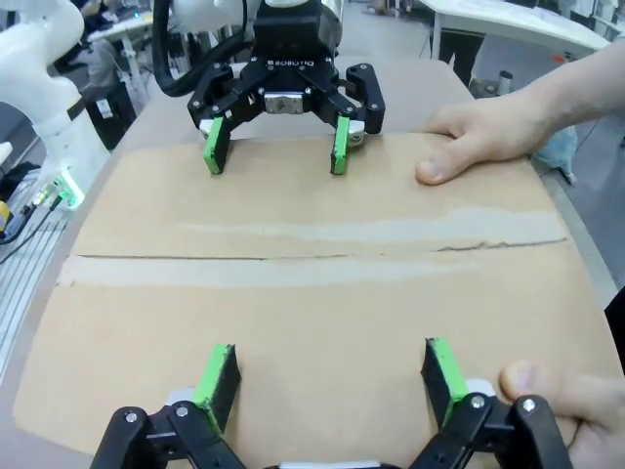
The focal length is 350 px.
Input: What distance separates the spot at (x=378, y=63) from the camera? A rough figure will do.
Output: 64 cm
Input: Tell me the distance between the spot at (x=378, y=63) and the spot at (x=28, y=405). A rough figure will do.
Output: 74 cm
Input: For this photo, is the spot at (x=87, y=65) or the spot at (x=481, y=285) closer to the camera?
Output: the spot at (x=481, y=285)
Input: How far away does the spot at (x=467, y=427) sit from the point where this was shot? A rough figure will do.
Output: 10 cm
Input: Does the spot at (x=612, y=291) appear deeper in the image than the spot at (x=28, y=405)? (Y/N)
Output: Y
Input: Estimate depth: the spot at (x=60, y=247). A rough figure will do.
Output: 36 cm
